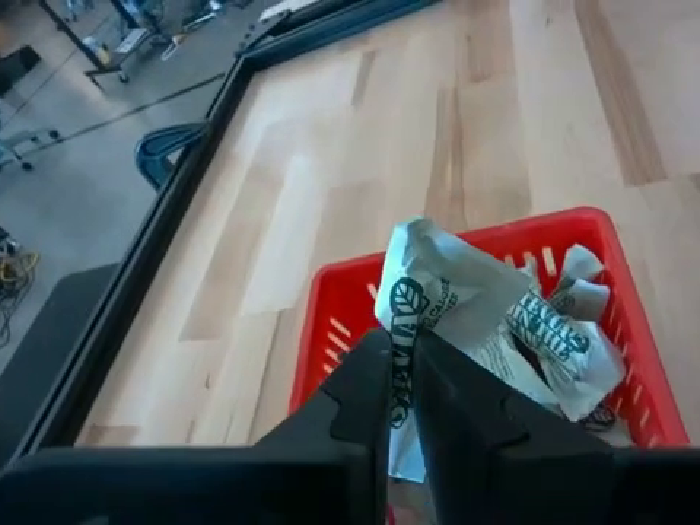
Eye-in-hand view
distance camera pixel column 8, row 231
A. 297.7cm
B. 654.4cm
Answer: A
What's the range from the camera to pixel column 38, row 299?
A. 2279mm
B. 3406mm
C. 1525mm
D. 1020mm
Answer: A
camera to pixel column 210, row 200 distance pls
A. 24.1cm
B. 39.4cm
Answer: B
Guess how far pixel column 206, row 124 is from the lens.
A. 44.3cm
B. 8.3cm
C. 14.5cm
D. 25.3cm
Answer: A
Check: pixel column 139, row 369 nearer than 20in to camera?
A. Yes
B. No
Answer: A
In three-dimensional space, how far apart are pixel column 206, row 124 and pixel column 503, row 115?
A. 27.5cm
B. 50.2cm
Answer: A
